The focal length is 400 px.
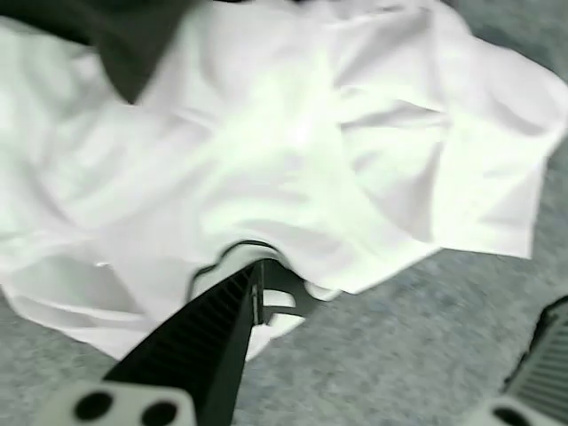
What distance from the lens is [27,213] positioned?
194 millimetres

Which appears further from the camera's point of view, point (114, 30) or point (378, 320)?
point (378, 320)

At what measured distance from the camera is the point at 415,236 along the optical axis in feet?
0.638

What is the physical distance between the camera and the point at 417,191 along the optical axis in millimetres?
192

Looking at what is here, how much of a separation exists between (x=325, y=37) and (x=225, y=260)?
0.115 metres

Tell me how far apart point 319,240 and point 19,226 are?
0.145 m

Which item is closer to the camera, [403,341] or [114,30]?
[114,30]

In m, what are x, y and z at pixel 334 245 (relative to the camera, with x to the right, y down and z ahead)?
(0.028, 0.017, 0.198)

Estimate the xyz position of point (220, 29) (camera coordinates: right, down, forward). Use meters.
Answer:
(-0.024, -0.078, 0.175)

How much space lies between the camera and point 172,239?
20.6cm

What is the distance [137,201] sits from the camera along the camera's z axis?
0.650 feet

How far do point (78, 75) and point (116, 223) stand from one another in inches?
2.76

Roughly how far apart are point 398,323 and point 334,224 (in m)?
0.074

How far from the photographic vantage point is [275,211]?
19.6 centimetres

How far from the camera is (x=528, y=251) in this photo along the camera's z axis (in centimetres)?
20.6

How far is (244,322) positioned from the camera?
112 millimetres

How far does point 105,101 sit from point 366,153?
0.122 meters

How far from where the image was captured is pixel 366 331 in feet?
0.740

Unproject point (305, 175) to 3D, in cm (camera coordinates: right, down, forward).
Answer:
(1.4, -1.6, 19.1)

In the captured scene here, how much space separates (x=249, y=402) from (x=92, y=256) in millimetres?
121
